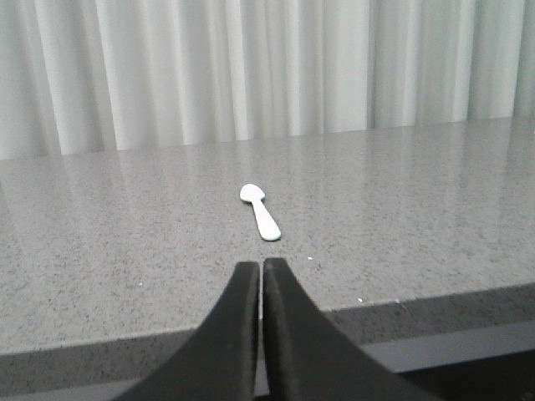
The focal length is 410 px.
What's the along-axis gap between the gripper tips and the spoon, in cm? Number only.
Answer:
40.0
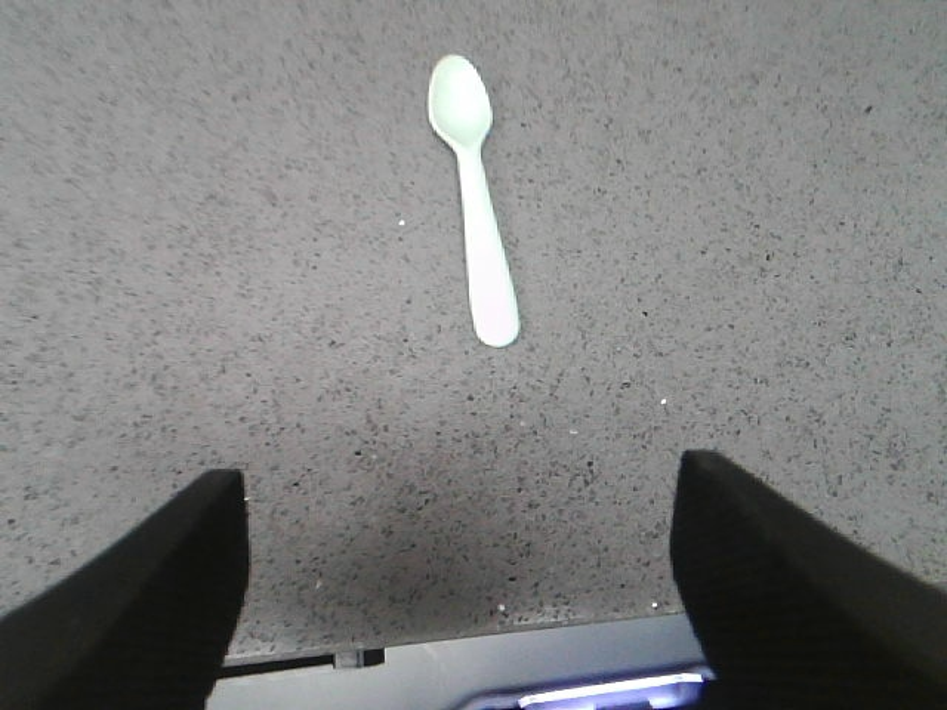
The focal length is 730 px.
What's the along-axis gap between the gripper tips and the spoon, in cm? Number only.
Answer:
28.5
